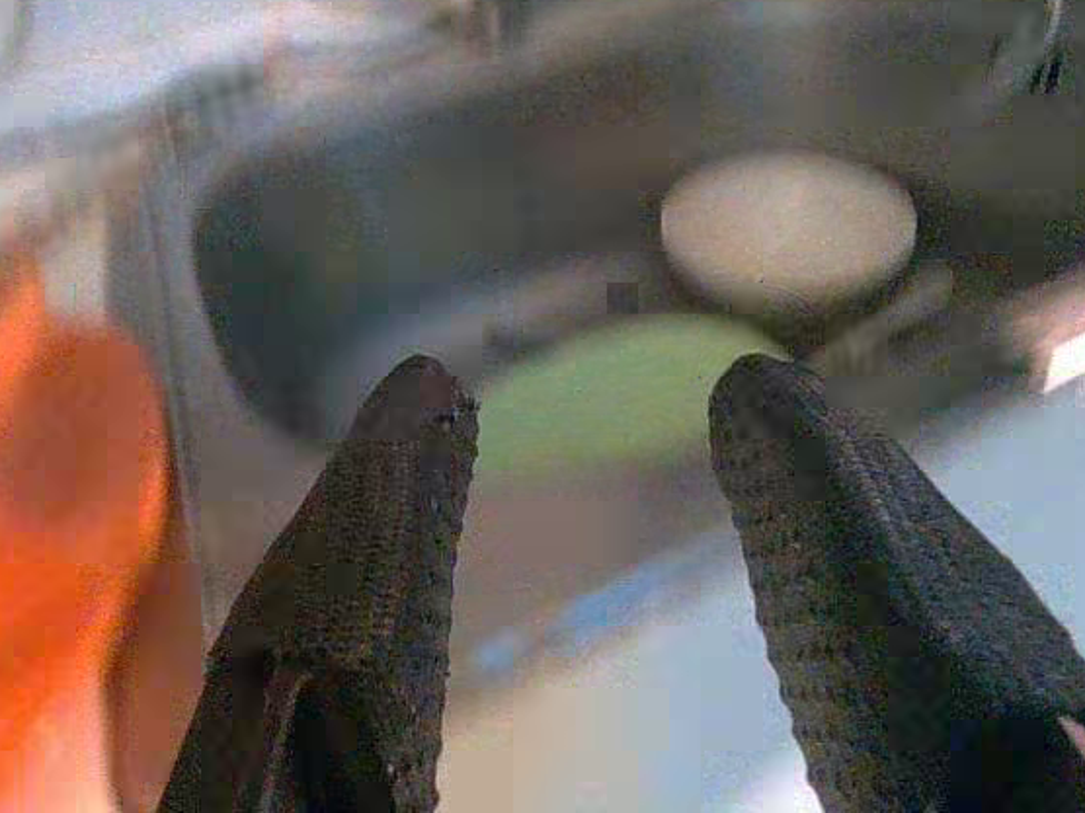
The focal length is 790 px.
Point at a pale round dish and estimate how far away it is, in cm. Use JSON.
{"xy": [789, 227], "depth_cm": 55.1}
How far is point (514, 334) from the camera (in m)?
0.547
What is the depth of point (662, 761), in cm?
13.4
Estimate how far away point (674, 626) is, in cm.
15.4
